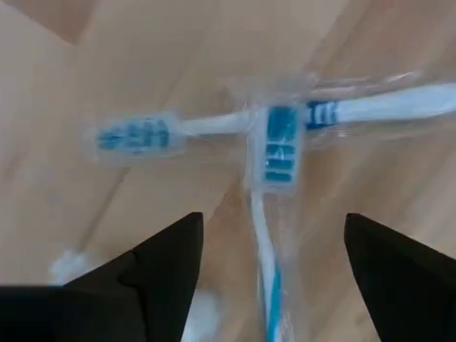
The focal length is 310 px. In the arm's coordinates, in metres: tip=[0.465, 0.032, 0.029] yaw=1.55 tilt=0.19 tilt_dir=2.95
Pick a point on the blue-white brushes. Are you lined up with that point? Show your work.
Blue-white brushes: at (268, 156)
Going straight down, the gripper lands at: (265, 200)
Offset right in the image ≈ -0.001 m
Offset up in the image ≈ 0.023 m
Image right, in the arm's axes = (cos(yaw), sin(yaw)) = (cos(1.55), sin(1.55)) = (0.021, 1.000)
Image up, in the arm's axes = (-sin(yaw), cos(yaw)) = (-1.000, 0.021)
Move = offset right × image right + offset up × image up = -0.001 × (0.021, 1.000) + 0.023 × (-1.000, 0.021) = (-0.023, -0.001) m
New position = tip + move = (0.465, 0.032) + (-0.023, -0.001) = (0.442, 0.031) m
Length of the move = √((-0.023)² + (-0.001)²) = 0.023 m
Lined up (within 0.02 m)? 0.023 ≥ 0.02, so no
